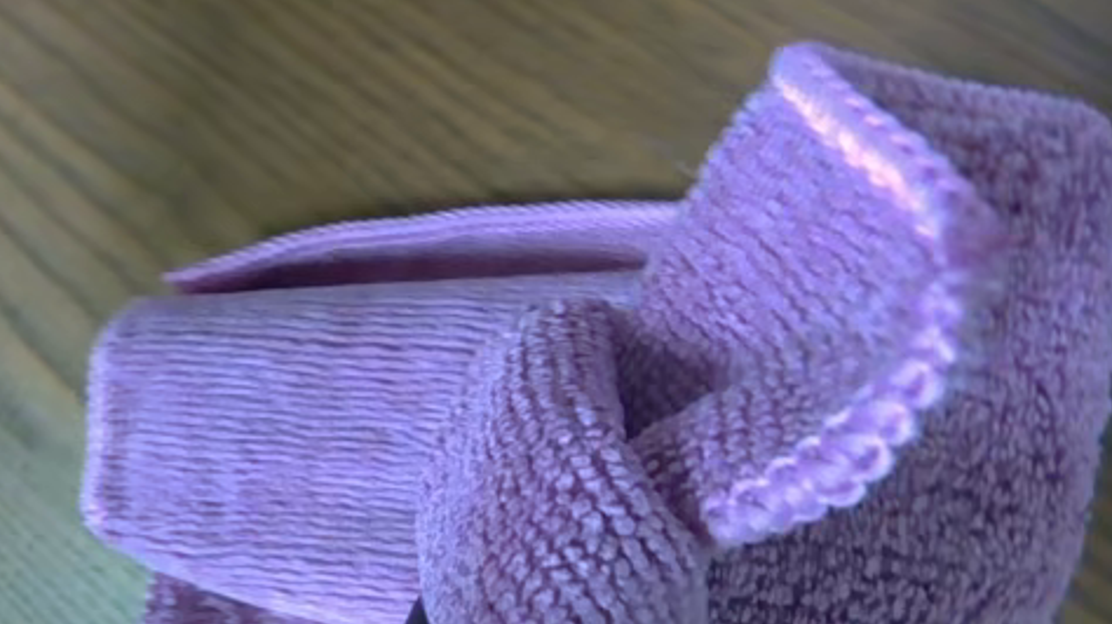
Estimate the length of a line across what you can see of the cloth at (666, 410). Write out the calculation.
True size ~ 16.7 cm
Endpoints: (90, 410), (1108, 410)
Apparent size = 1108 - 90 = 1018 px
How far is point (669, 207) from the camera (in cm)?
15.2
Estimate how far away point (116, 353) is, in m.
0.152
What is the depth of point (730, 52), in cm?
15.3
